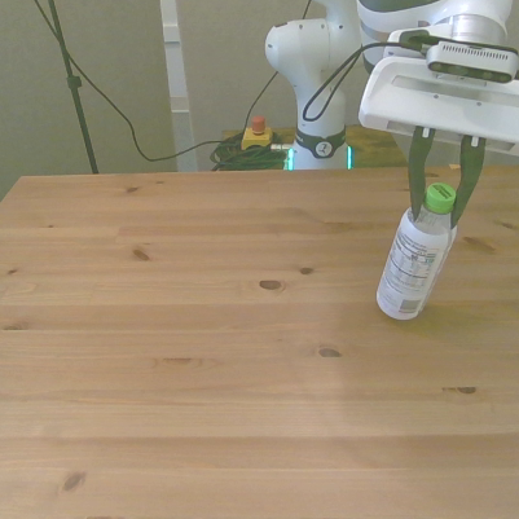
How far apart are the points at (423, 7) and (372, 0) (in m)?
0.059
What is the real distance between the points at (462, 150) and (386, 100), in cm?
9.7
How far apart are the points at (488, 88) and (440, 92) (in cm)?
5.0
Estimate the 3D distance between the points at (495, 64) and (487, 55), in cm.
1.5
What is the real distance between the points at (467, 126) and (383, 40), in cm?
16.5
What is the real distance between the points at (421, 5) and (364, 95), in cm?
12.4
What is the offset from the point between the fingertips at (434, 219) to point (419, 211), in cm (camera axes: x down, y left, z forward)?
-0.8, 1.7, -0.7
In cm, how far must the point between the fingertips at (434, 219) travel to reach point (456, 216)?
2.2
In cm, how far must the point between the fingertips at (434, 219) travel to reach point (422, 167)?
5.6
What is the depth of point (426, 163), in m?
0.535
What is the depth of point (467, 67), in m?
0.543
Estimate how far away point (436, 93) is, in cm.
55.0
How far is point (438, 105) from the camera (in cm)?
54.6
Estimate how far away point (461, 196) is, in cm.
52.0
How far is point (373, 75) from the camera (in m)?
0.562
